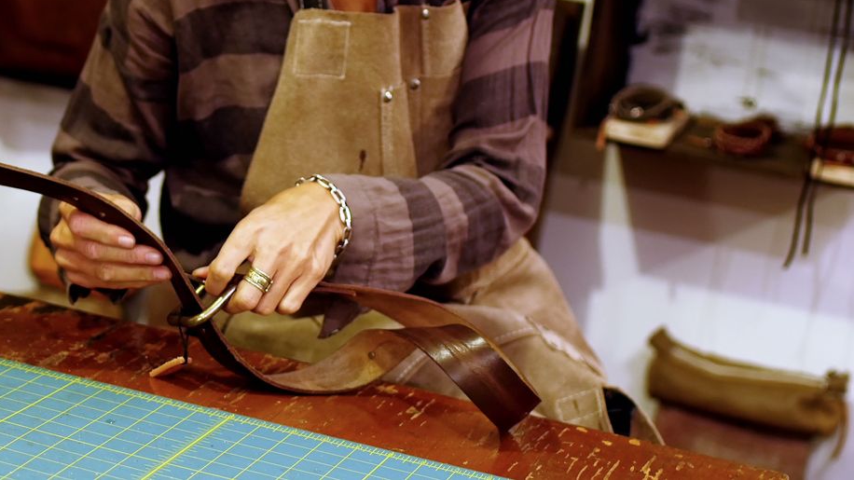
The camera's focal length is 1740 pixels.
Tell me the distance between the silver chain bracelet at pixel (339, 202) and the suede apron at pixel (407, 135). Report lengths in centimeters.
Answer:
approx. 22 centimeters
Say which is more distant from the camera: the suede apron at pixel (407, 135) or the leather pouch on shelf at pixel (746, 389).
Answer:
the leather pouch on shelf
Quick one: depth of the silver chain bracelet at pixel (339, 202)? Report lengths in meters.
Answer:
approx. 1.45 meters
